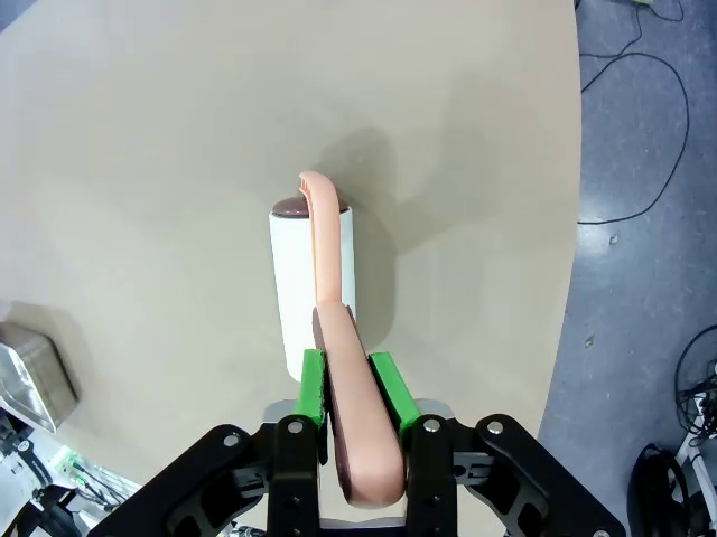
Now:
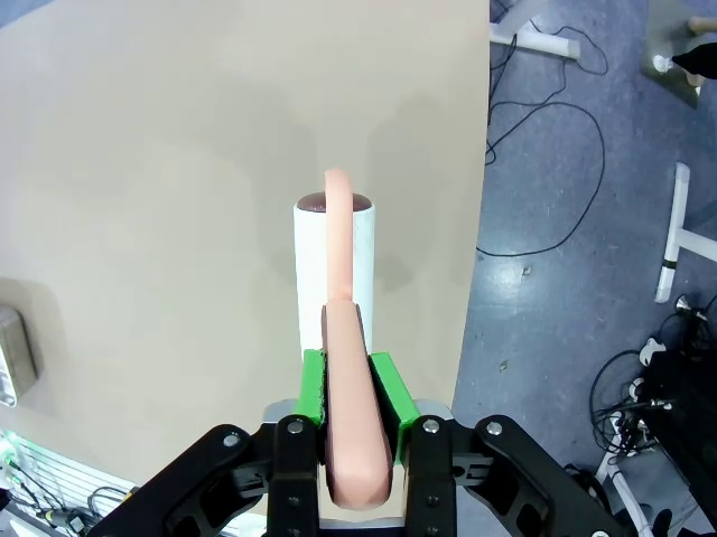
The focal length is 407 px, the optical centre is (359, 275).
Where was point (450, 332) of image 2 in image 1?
[537, 370]
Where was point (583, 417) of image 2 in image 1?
[667, 396]
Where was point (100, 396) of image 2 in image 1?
[139, 423]
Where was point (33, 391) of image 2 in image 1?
[75, 415]
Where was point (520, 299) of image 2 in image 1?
[607, 270]
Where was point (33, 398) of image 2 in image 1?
[76, 421]
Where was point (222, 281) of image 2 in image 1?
[249, 311]
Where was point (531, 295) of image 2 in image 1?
[618, 266]
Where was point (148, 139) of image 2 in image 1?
[142, 146]
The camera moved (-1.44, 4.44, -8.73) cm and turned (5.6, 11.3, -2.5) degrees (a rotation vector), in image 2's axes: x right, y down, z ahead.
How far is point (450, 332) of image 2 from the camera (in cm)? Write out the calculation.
In image 1: (537, 370)
Lens distortion: too large to triangulate
Depth by eye ≈ 35.8 cm
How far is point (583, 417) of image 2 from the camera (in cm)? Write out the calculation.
In image 1: (667, 396)
Lens distortion: too large to triangulate
Depth by eye ≈ 140.7 cm
